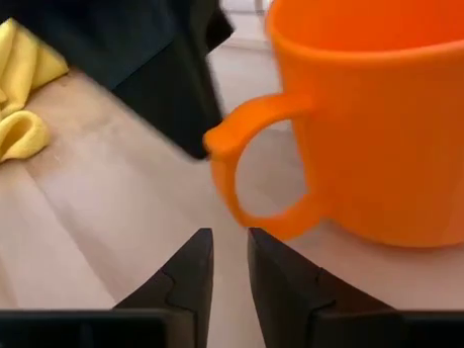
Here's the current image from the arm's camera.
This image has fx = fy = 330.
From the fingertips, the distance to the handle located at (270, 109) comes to 44 mm.
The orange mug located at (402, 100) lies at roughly 75 mm from the camera.
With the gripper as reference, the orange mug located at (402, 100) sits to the right.
